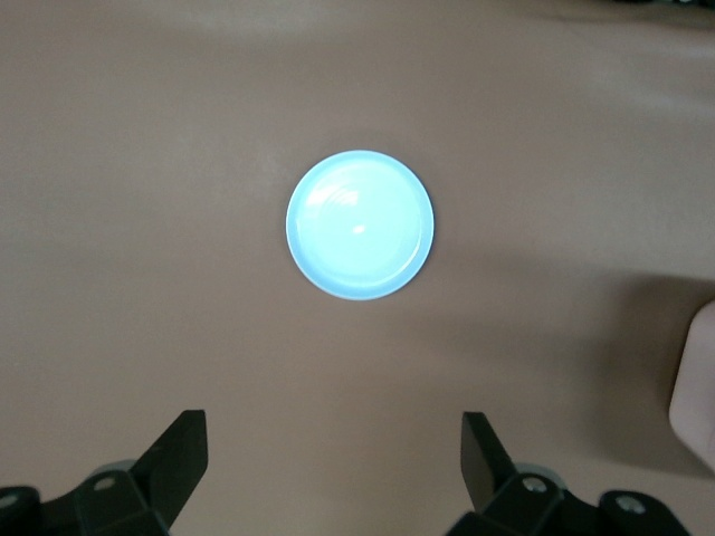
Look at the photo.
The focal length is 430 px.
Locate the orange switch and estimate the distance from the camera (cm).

I don't see the orange switch anywhere in the frame.

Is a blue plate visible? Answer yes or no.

Yes

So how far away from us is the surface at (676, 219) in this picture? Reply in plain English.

Roughly 52.8 centimeters.

